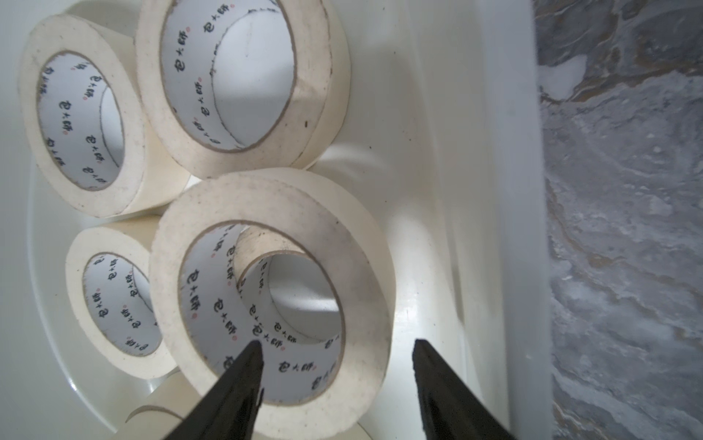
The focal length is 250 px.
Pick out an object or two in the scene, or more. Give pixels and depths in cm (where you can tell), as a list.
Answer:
- box [506, 190]
- roll beneath [266, 243]: 13.5 cm
- top roll [266, 198]: 8.9 cm

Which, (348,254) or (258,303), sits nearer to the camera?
(348,254)

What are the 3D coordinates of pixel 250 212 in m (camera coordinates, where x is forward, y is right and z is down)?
(0.092, -0.033, -0.001)

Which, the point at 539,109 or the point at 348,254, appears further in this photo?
the point at 539,109

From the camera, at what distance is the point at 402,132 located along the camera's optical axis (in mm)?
141

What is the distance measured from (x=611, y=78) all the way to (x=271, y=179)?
0.526 ft

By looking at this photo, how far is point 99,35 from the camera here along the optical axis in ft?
0.455

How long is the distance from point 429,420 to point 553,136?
0.442 ft

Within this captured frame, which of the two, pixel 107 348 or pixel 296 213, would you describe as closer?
pixel 296 213

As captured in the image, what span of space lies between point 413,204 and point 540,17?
3.98 inches

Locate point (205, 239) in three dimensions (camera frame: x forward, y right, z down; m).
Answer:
(0.108, -0.059, 0.010)

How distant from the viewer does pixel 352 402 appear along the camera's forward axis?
0.318 feet

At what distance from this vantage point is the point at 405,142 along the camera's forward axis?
0.141m

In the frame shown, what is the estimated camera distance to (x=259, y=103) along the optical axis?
0.160m

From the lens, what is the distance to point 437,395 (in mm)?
75

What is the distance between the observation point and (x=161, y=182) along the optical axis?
0.559 feet

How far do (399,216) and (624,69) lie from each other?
4.70 inches

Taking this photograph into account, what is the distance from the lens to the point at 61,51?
15.2 cm
